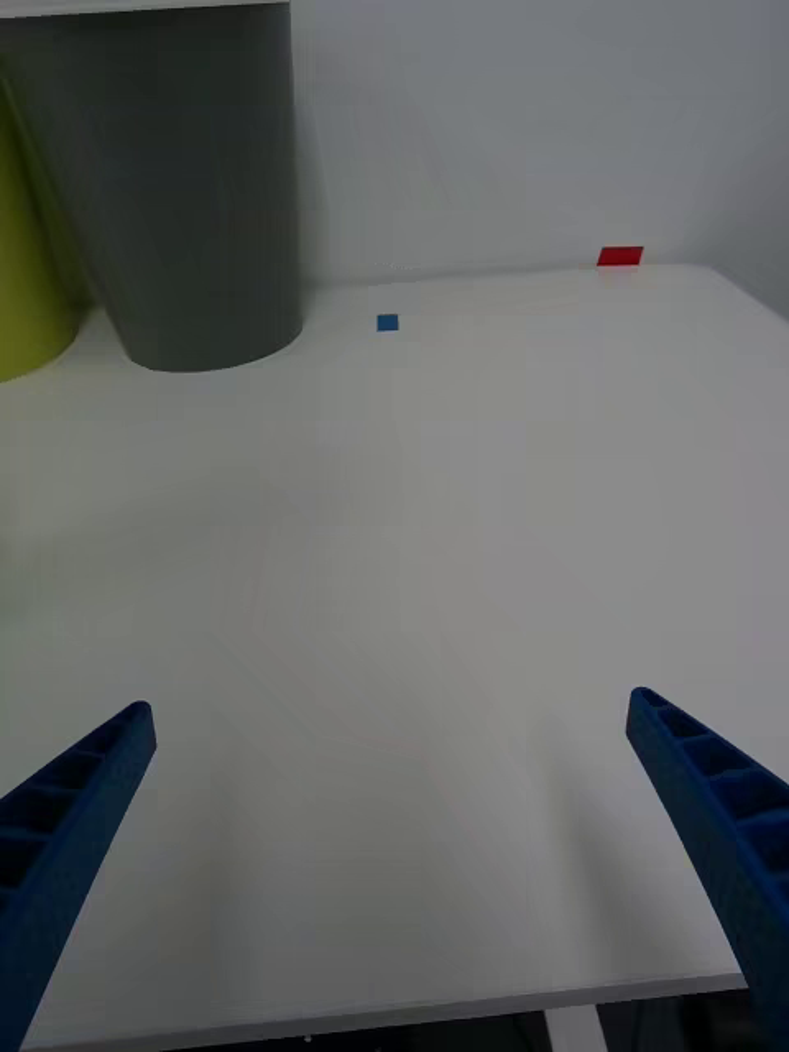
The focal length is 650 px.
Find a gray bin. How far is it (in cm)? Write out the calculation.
Position in the image: (188, 183)
Opposite edges: (55, 193), (296, 183)
Size in the image = √((296 − 55)² + (193 − 183)²) = 241 px
True size ≈ 16.9 cm
Depth = focal length × true size ÷ size in the image = 650 × 16.9 ÷ 241 = 45.6 cm
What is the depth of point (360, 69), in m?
0.539
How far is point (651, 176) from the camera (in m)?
0.612
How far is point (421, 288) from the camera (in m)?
0.637
